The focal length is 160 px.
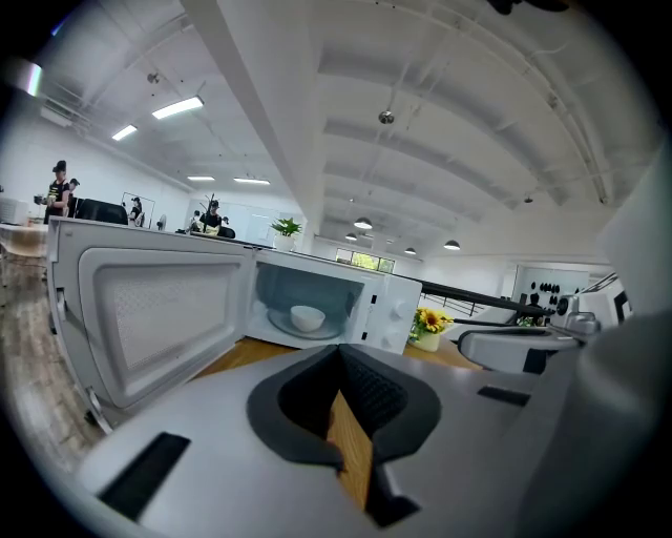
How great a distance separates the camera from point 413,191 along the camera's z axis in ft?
13.34

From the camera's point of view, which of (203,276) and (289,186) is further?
(289,186)

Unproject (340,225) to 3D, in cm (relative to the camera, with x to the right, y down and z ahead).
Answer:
(16.1, -176.7, 615.6)

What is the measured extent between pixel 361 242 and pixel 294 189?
4.05 m

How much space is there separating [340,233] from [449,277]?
4591mm

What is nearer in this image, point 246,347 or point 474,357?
point 474,357

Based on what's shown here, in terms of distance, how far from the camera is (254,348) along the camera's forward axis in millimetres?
366

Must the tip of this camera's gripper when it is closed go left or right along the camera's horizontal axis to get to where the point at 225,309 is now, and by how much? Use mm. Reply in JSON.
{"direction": "left", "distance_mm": 250}

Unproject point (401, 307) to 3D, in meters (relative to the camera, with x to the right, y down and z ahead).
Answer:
(0.155, 0.090, 0.357)

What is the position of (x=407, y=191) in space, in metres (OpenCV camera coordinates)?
(2.051, -2.251, 4.072)

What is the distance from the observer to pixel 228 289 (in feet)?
0.98

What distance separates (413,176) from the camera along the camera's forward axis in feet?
11.35

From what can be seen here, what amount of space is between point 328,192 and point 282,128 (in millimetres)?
3820

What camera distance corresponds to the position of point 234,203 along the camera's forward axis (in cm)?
445.2

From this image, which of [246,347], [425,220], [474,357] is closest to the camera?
[474,357]

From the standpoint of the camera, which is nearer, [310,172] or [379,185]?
[310,172]

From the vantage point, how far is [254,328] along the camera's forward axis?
380 millimetres

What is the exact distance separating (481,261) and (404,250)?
2.89m

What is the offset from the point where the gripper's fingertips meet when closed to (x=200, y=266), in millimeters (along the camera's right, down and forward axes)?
(-226, -59, 97)

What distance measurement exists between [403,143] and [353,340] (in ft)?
12.37

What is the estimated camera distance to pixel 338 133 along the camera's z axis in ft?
8.73

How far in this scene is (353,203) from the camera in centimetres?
525.5

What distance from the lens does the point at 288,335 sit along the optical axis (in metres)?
0.39

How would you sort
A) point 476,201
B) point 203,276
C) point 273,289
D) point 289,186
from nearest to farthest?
point 203,276 < point 273,289 < point 289,186 < point 476,201

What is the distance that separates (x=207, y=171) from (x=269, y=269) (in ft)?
19.49

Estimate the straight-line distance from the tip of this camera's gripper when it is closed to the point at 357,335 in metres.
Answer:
0.32

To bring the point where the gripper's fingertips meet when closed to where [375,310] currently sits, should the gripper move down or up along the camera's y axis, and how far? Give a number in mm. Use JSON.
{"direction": "down", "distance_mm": 51}
